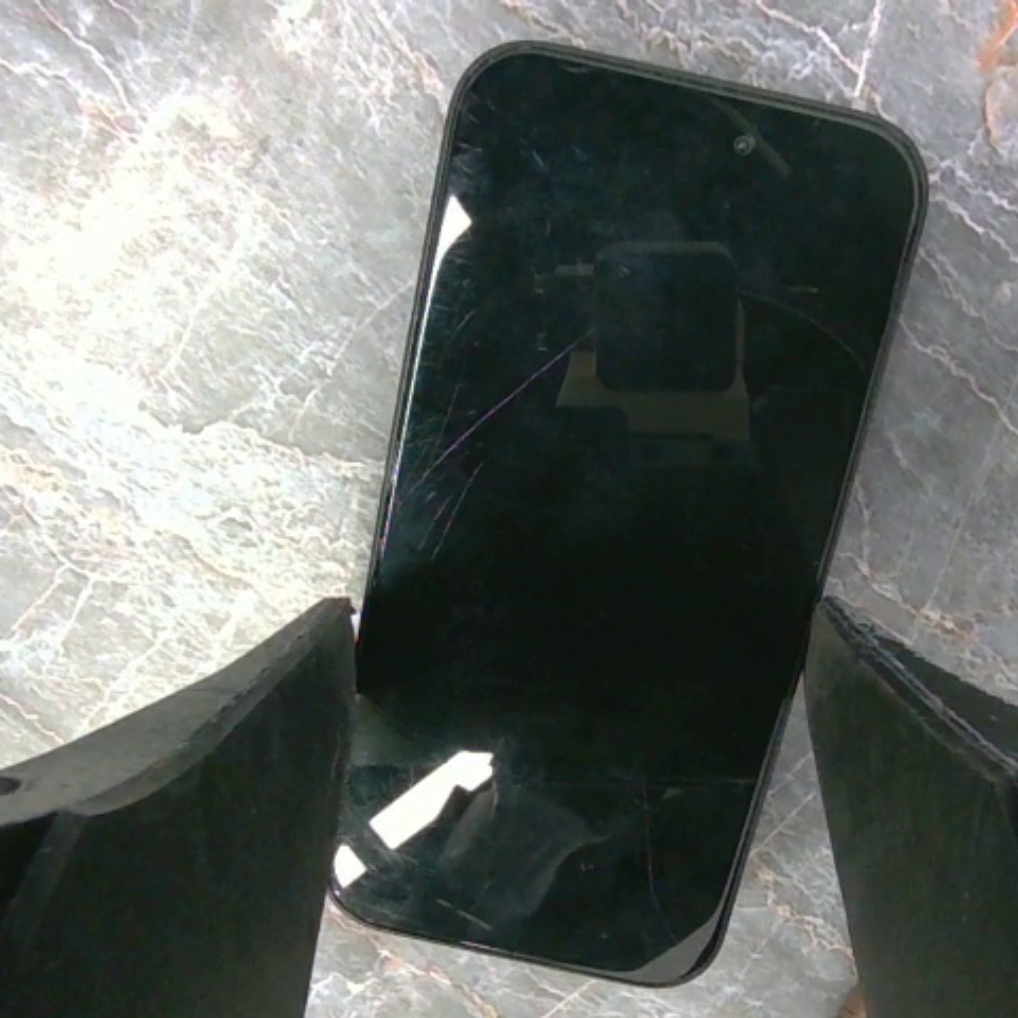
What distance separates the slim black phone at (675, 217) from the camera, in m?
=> It's roughly 0.135 m from the lens.
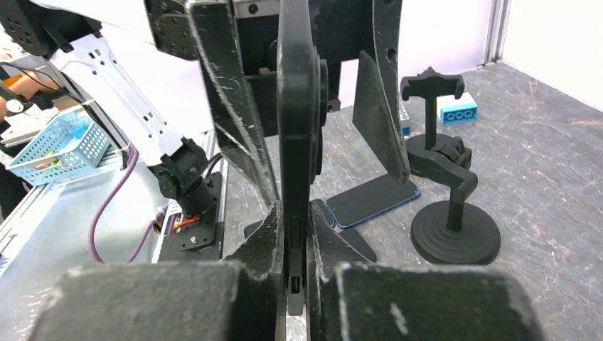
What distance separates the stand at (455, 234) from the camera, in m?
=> It's roughly 0.414 m from the lens.
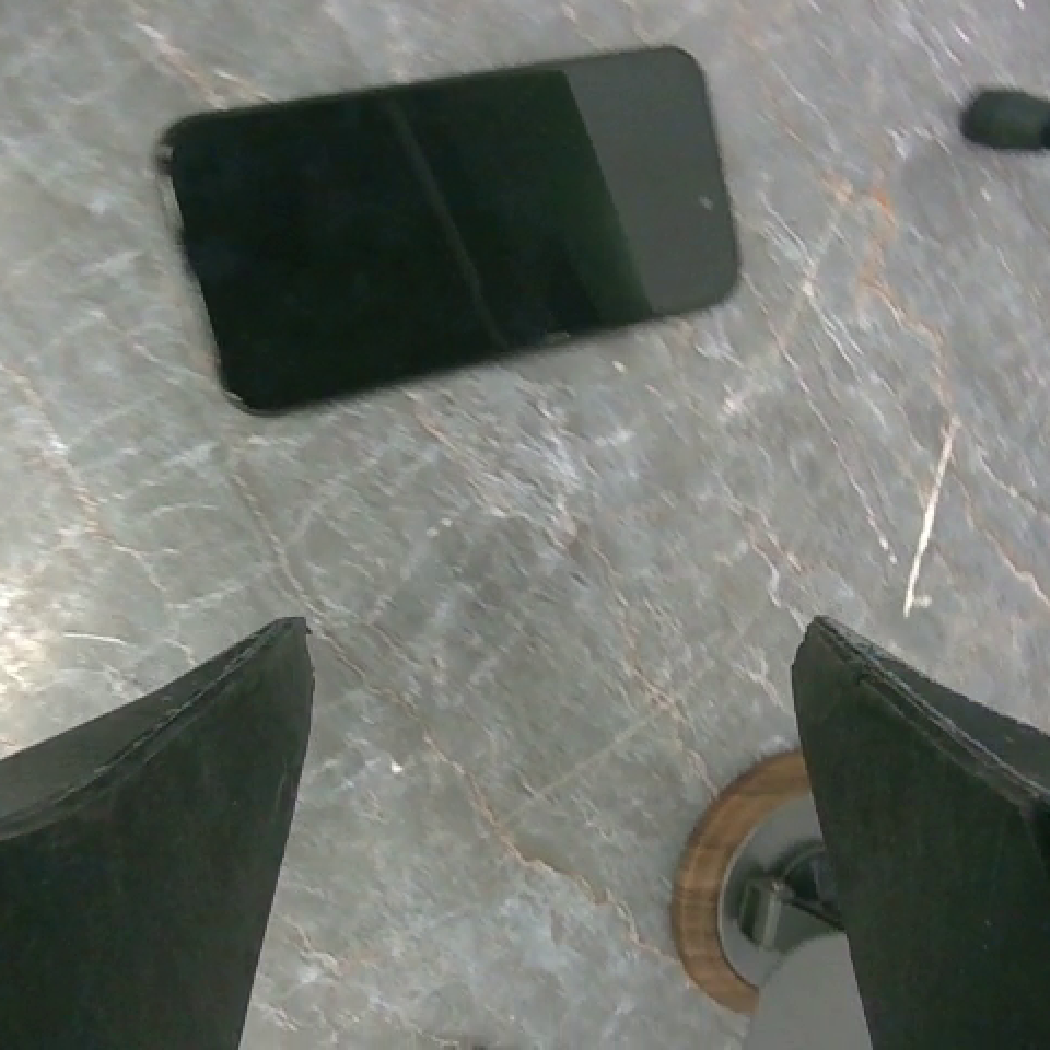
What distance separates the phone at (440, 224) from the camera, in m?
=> It's roughly 0.240 m from the lens.
